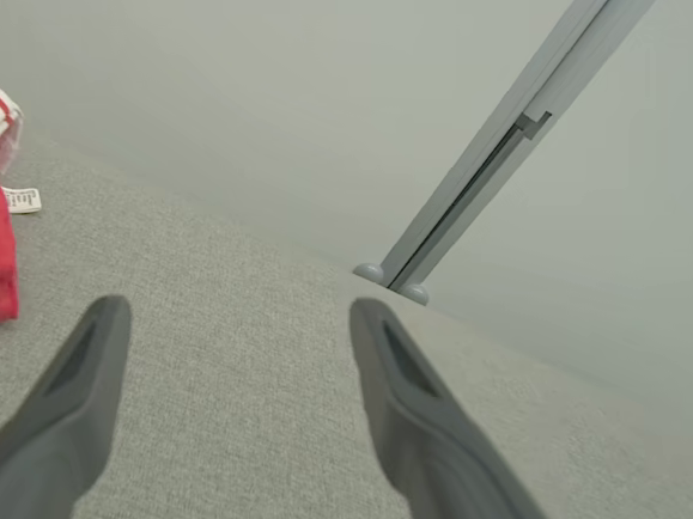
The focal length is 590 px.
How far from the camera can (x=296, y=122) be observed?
69.4 cm

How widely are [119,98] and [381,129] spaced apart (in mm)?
314

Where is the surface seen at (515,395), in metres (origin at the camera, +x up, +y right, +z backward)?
(-0.097, 0.117, -0.430)

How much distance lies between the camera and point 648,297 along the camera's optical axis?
83.4cm

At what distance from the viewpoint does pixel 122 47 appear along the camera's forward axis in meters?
0.640

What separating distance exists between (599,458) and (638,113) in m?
0.448

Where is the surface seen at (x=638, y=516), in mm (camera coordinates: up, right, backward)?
(-161, 181, -383)

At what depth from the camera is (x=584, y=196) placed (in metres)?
0.761

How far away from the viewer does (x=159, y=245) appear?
13.72 inches

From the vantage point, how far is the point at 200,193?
2.411ft

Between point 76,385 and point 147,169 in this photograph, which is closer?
point 76,385

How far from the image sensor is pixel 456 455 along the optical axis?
0.246 ft

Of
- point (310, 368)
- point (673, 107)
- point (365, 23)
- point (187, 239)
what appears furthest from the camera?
point (673, 107)

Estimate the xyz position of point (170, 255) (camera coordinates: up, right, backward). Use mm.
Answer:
(2, -108, -346)

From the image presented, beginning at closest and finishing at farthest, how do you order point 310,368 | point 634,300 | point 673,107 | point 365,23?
point 310,368
point 365,23
point 673,107
point 634,300

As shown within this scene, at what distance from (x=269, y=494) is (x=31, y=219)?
0.198m

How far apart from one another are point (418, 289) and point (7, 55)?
597 millimetres

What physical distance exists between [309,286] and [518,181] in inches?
16.97

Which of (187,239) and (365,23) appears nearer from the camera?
(187,239)

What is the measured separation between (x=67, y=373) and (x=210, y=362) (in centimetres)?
21.0

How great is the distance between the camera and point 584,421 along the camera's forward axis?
45.8cm

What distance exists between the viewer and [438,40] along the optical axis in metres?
0.656

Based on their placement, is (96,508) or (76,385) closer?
(76,385)
